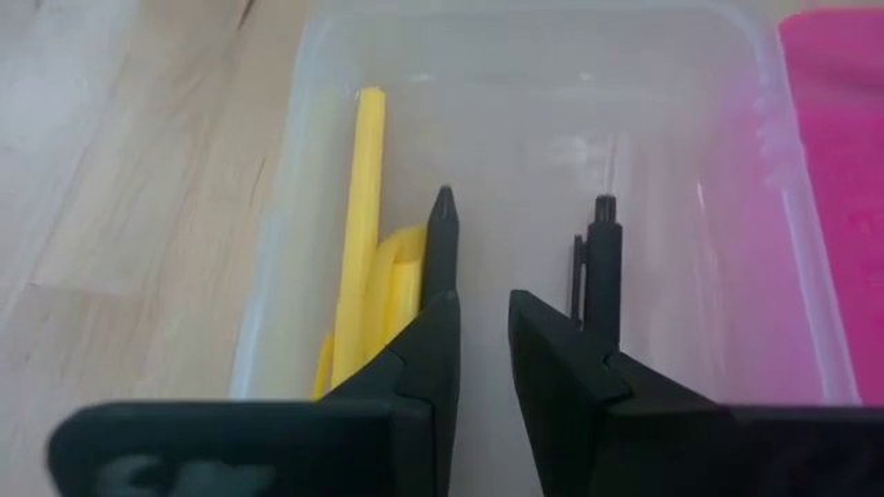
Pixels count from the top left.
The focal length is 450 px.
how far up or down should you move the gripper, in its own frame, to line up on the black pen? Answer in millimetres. 2 millimeters up
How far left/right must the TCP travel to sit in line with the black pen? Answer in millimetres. 40 millimeters right
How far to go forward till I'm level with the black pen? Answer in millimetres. 34 millimeters
